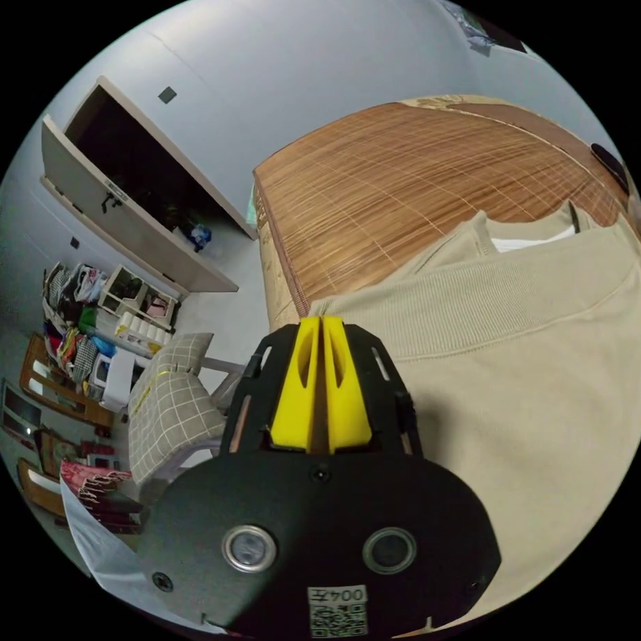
- closer one (the spot at pixel 230,368, the spot at pixel 338,488): spot at pixel 338,488
- range to the spot at pixel 359,156 (cm): 41.1
- distance camera to the spot at pixel 210,437 (cm): 37.5
- more distant: the spot at pixel 286,216 or the spot at pixel 448,272: spot at pixel 286,216
